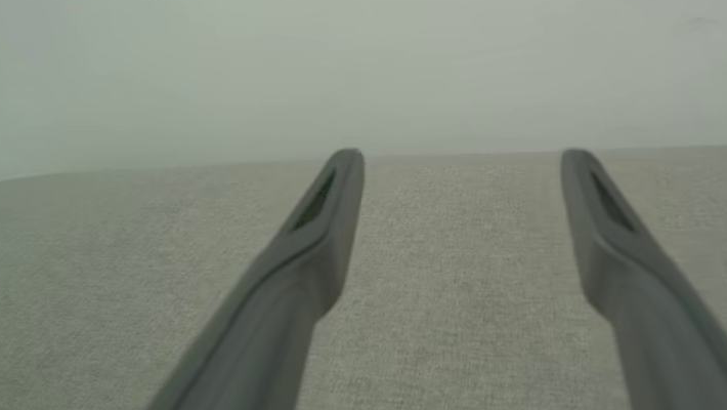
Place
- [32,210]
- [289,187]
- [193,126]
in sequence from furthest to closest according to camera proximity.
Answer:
[193,126] → [32,210] → [289,187]

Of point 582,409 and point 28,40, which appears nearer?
point 582,409

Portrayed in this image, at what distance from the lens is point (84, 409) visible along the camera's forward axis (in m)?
0.308

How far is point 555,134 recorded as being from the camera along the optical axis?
1.884 ft

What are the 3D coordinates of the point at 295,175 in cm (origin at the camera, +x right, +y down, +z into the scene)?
(-6.4, -3.0, 50.2)

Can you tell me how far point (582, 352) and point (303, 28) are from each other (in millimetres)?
494

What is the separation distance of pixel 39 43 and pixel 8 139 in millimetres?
210

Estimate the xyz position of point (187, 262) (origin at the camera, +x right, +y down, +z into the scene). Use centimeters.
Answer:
(-12.5, 4.0, 39.9)

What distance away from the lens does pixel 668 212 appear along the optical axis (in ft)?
1.040

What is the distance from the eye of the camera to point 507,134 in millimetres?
595

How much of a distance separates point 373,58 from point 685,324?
0.568 m

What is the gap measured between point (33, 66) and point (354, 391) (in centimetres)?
75.0

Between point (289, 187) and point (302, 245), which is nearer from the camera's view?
point (302, 245)

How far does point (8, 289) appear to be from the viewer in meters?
0.428

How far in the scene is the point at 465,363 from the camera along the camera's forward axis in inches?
10.35

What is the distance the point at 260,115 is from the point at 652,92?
1.631ft

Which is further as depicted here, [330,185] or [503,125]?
[503,125]

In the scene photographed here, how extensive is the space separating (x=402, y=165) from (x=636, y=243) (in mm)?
405

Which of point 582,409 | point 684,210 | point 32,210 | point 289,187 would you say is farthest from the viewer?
point 32,210

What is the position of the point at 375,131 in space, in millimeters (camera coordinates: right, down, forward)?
(15, -96, 651)

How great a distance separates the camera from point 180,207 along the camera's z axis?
1.601 ft

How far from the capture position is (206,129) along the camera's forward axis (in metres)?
0.736

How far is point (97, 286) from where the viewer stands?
40.1cm
